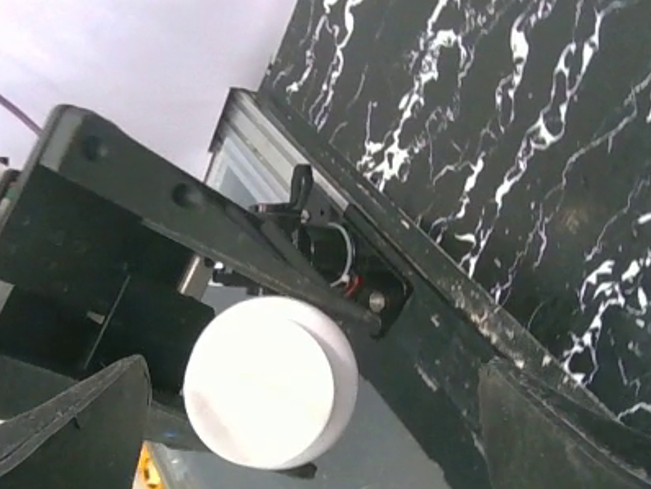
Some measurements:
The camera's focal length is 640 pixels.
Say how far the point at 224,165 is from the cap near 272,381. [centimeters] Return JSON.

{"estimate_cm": 73.9}

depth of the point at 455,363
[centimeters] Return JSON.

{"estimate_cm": 55.7}

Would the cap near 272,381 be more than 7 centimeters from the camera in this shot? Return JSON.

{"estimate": true}

